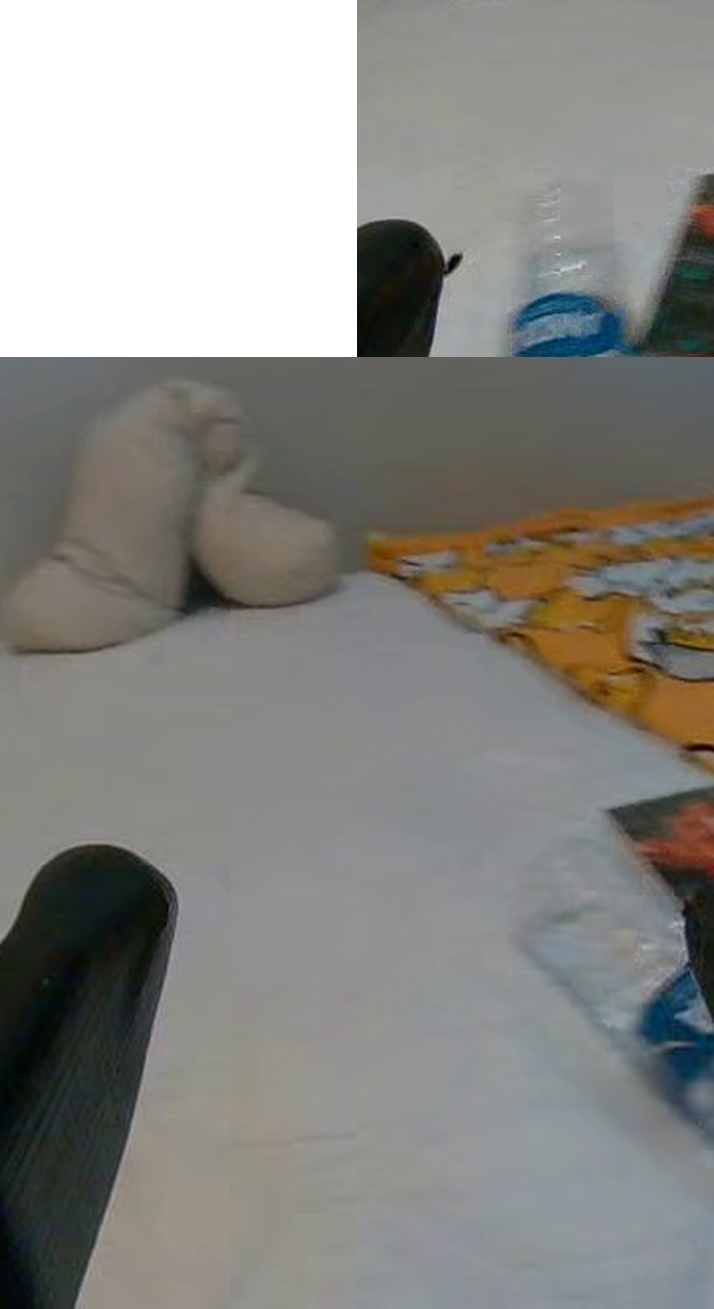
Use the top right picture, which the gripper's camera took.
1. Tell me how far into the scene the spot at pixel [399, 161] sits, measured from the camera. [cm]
60.9 cm from the camera.
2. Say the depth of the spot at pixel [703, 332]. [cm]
Approximately 33.3 cm.
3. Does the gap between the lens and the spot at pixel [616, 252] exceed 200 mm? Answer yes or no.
yes
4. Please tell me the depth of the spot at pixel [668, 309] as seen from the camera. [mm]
It's about 354 mm away.
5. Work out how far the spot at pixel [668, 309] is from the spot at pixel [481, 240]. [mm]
Straight line: 156 mm.
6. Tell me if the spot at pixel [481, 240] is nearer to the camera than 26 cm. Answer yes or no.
no
